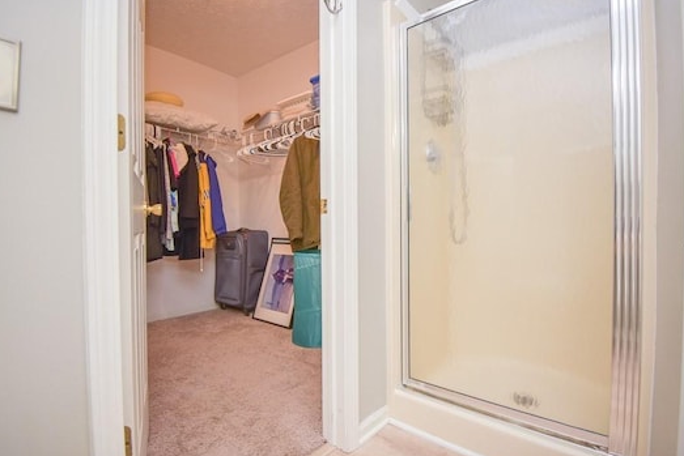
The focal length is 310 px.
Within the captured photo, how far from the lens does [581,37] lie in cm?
122

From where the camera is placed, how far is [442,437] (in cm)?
114

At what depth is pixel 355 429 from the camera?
3.65 ft

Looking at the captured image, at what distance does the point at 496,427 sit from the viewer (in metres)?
1.04

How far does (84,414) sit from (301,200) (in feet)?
5.66

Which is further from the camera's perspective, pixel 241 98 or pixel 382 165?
pixel 241 98

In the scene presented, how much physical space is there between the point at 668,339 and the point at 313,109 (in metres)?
2.14

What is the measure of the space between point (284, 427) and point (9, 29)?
53.9 inches

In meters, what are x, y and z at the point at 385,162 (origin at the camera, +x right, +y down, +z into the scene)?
(0.18, -0.27, 1.29)

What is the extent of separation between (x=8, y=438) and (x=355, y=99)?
1165 mm

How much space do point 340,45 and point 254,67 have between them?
236 centimetres

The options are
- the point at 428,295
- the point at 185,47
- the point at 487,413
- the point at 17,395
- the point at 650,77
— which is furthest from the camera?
the point at 185,47

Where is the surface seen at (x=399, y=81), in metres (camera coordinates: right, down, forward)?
(0.24, -0.62, 1.31)

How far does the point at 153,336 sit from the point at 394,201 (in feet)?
6.84

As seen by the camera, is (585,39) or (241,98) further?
(241,98)

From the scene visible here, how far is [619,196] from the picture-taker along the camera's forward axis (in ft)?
3.00

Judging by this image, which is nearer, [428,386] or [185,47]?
[428,386]

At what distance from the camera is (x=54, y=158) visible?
55cm

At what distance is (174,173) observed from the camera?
7.99 ft

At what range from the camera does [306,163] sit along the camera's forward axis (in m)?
2.23

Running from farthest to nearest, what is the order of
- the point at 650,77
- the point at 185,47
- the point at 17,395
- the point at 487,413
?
1. the point at 185,47
2. the point at 487,413
3. the point at 650,77
4. the point at 17,395

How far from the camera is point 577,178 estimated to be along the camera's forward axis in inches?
54.5

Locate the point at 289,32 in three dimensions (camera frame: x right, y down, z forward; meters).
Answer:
(-0.43, -1.63, 2.56)
